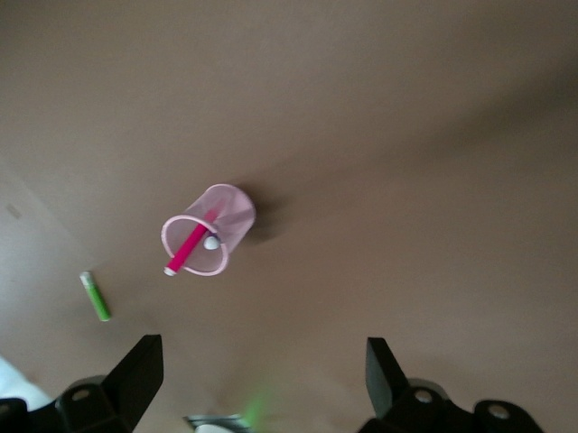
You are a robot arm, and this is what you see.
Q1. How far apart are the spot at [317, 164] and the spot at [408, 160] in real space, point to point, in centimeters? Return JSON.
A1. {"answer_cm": 10.7}

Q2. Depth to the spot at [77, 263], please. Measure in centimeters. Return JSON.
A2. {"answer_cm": 69.7}

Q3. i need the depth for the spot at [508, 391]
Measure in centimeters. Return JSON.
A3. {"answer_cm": 52.1}

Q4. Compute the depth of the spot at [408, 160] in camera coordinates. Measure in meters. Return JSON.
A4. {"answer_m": 0.394}

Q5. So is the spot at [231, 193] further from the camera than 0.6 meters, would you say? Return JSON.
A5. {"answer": false}

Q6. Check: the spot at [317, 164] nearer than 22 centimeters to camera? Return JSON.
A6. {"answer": false}

